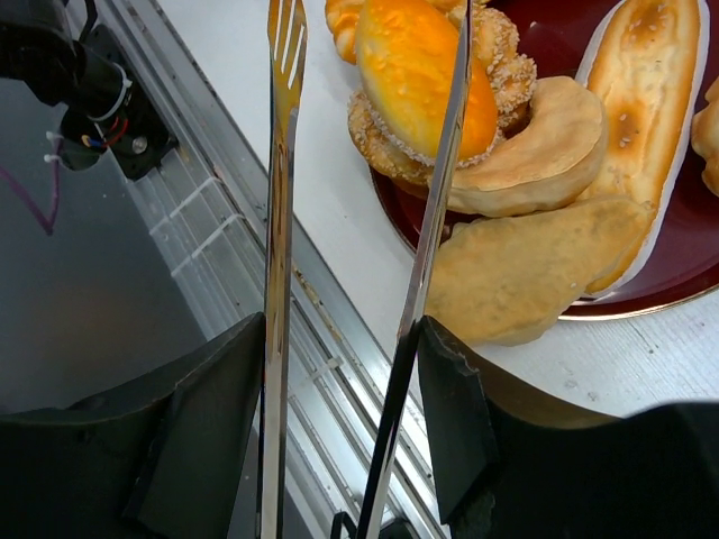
To center on the small round bun at [406, 42], the arm must translate right.
Along the tool axis, the small round bun at [406, 42] sits beyond the tool tip by 163 mm.
